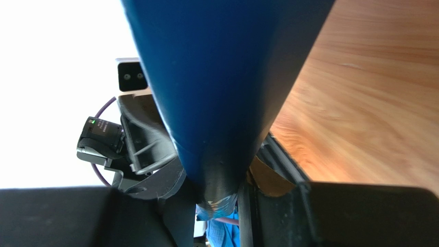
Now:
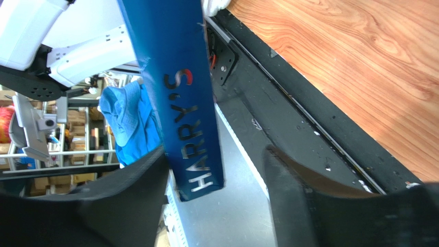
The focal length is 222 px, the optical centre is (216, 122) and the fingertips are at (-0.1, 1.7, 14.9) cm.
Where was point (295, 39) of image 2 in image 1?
[308, 149]
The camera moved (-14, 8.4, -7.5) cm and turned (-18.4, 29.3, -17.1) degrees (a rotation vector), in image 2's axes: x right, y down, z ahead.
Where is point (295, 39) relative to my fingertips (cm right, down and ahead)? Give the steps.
In image 1: (308, 149)
Lens distortion: small
Corrected for the turn = (308, 149) rotated by (18.4, -29.3, 17.1) degrees = (190, 85)
Disparity in x = 190 - 295 = -105 px
Pixels from centre = 190 - 216 = -26 px
Depth = (focal length * move right - pixels from centre * move ahead) / disparity = (222 * (-14) - (-26) * (-7.5)) / (-105) = (-3108 - 195) / (-105) = -3303 / (-105) = 31.5 cm
Right of the camera ≈ 11.2 cm
Down from the camera ≈ -11.9 cm
From the fingertips = (right, down, depth) - fingertips = (11.2, -11.9, 31.5) - (-0.1, 1.7, 14.9) = (11.3, -13.6, 16.6) cm
Between the fingers? no
